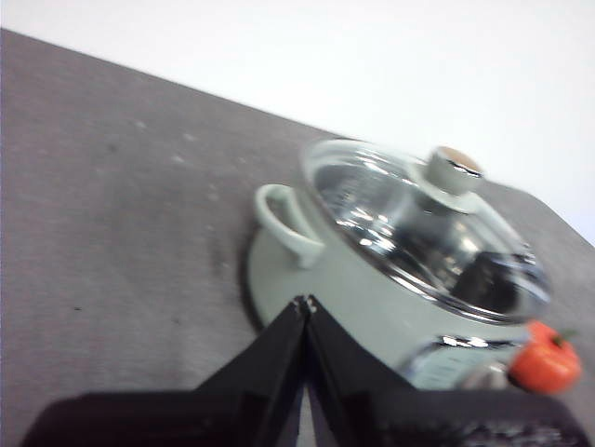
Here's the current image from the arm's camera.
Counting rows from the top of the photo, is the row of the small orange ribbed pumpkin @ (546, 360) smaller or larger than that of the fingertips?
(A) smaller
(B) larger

(B) larger

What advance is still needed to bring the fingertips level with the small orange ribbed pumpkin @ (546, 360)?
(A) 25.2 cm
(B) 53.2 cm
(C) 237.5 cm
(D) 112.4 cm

(A) 25.2 cm

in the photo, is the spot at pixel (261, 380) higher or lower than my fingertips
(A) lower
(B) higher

(A) lower

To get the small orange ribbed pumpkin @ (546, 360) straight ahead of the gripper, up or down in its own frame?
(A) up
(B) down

(B) down

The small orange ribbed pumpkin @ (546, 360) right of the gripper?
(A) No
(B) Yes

(B) Yes

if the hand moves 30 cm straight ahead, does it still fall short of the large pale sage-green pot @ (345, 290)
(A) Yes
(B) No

(B) No

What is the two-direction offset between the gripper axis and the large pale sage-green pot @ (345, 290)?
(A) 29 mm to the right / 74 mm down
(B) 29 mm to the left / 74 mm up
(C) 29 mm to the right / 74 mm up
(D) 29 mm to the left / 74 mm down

(A) 29 mm to the right / 74 mm down

